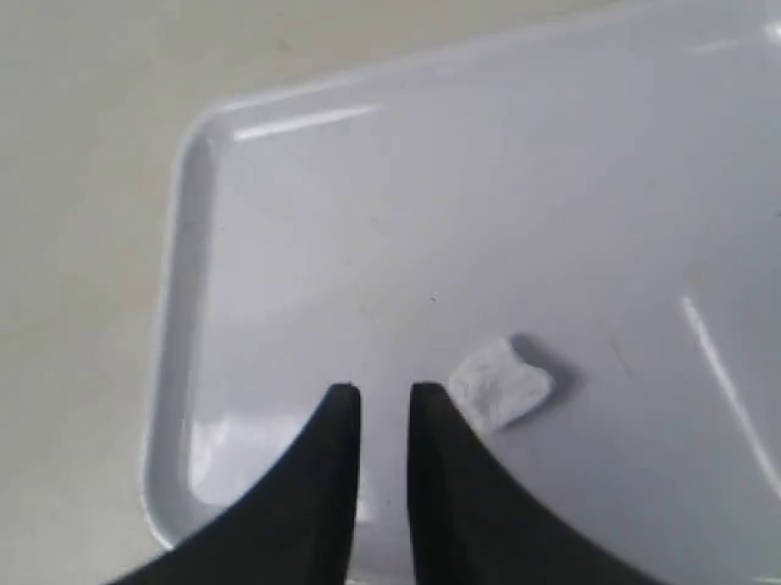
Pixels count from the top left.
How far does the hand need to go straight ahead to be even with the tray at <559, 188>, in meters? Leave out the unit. 0.105
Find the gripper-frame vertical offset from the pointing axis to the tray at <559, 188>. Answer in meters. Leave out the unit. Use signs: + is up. 0.024
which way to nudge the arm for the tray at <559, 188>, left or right right
